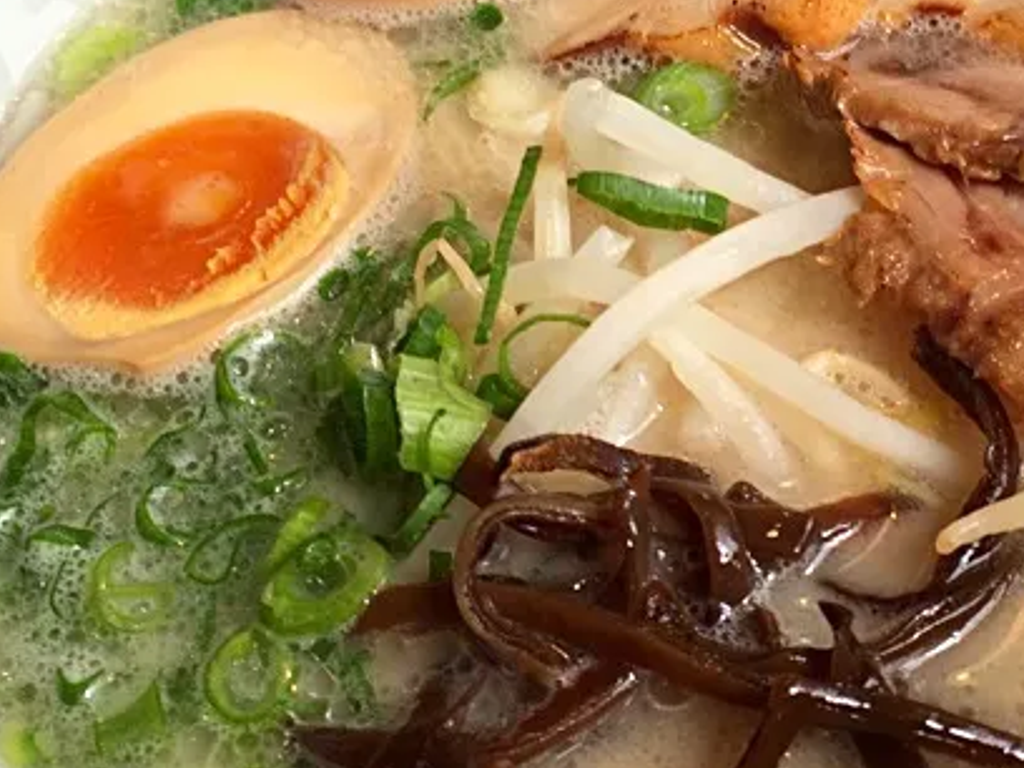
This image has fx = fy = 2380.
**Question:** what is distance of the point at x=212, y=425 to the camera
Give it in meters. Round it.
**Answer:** Looks like 0.22m.

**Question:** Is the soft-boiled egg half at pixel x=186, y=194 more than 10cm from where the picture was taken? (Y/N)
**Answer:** Y

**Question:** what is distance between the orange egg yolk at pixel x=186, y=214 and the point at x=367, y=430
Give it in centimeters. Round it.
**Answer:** Just about 3cm.

